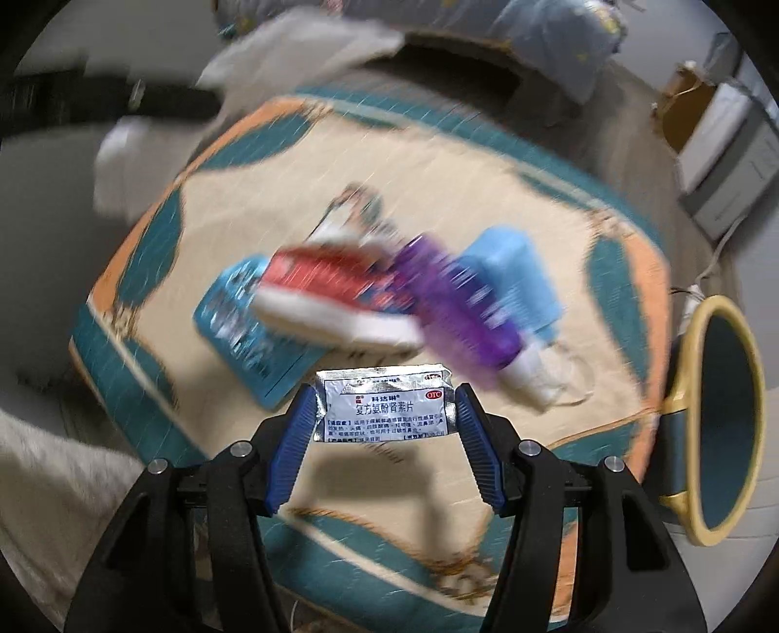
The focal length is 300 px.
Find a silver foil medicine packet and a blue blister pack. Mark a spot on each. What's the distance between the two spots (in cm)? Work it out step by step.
Silver foil medicine packet: pixel (385, 408), depth ≈ 11.3 cm
Blue blister pack: pixel (244, 330), depth ≈ 17.5 cm
Offset across the image ≈ 9.4 cm
Depth offset = 17.5 - 11.3 = 6.2 cm
Distance = √(offset across the image² + depth offset²) = √(9.4² + 6.2²) = 11.3 cm
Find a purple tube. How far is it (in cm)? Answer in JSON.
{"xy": [457, 303], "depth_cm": 16.0}
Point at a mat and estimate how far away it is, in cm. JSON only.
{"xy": [487, 161], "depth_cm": 23.6}
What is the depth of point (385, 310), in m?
0.178
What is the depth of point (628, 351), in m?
0.166
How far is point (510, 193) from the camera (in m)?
0.225
